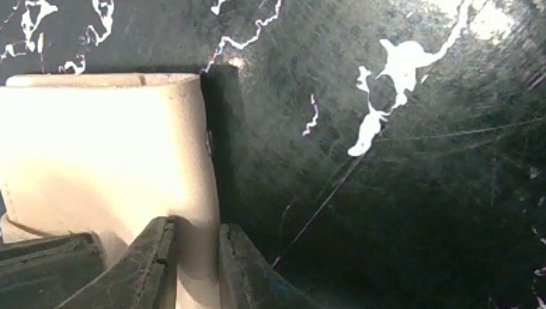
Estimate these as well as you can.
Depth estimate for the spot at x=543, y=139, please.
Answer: 4.2 inches
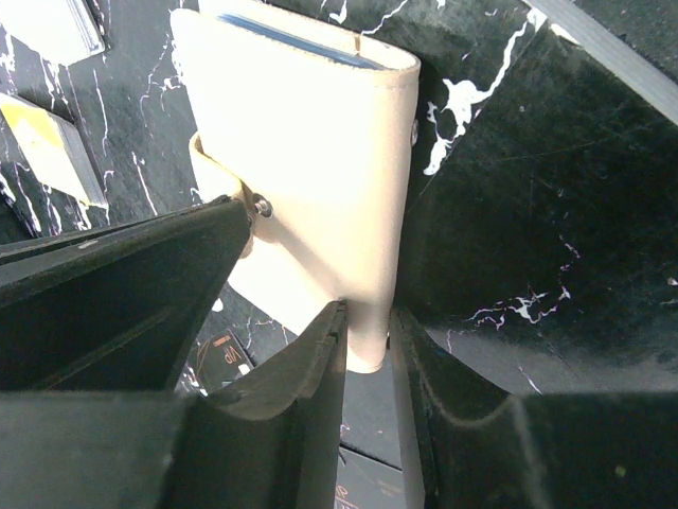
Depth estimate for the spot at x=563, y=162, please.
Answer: 3.5 inches
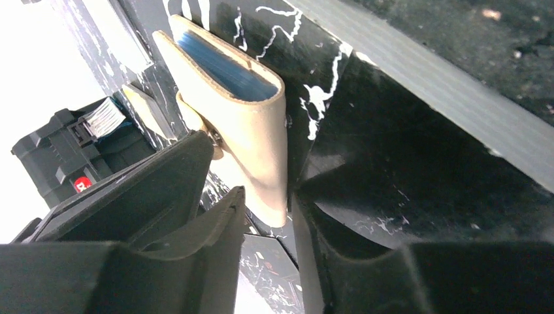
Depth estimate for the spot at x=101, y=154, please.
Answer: 23.4 inches
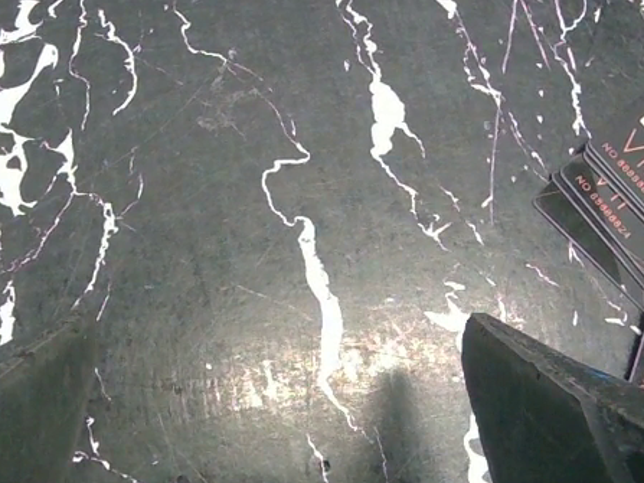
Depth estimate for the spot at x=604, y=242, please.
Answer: 8.0 inches
